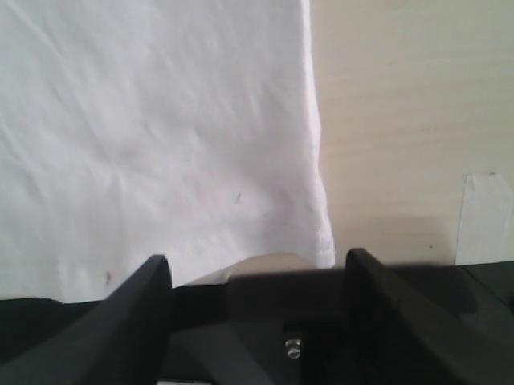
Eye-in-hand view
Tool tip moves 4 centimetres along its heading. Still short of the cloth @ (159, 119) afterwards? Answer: Yes.
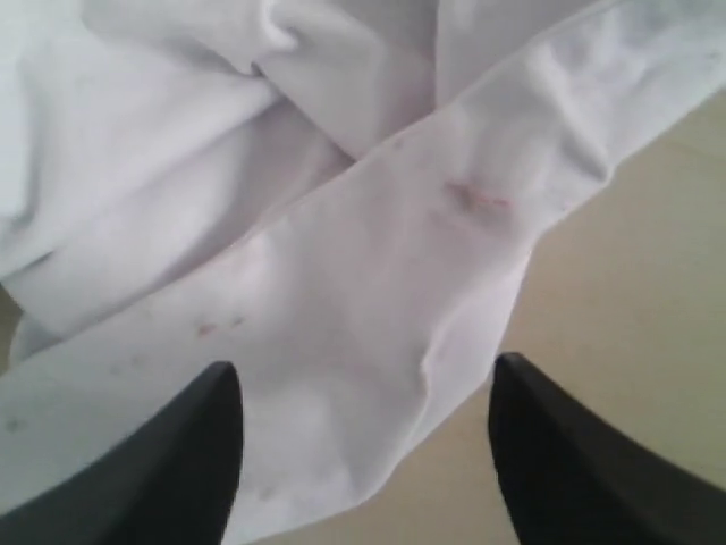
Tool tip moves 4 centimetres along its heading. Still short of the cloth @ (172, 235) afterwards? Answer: Yes.
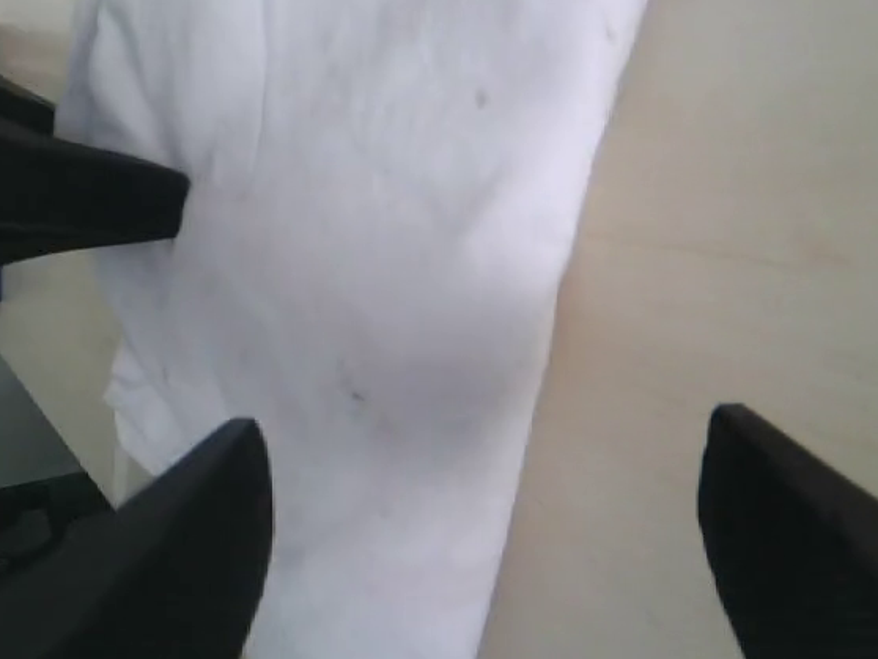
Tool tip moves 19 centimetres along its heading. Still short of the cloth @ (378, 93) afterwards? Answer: No.
